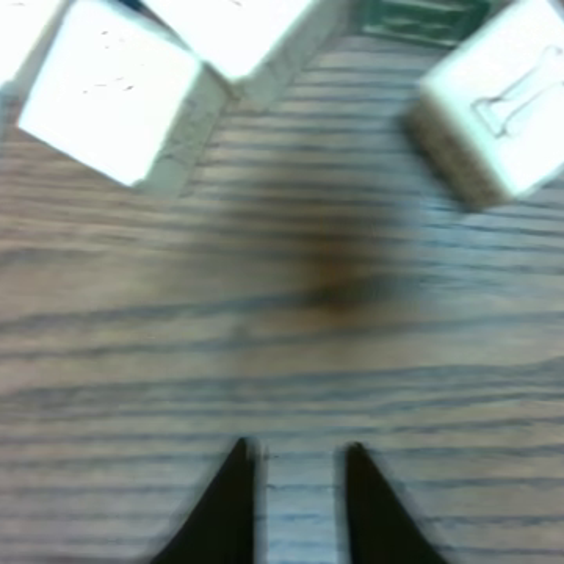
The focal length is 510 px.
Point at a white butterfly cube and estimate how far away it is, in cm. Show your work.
Pixel: (126, 101)
Opposite edges: (90, 167), (162, 28)
Apparent size = sqrt((162 - 90)^2 + (167 - 28)^2) = 157 px
Actual size ≈ 3.2 cm
Depth = focal length * actual size / apparent size = 510 * 3.2 / 157 = 10.4 cm
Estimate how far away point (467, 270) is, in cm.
13.1
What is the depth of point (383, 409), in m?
0.135
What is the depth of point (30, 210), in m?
0.140
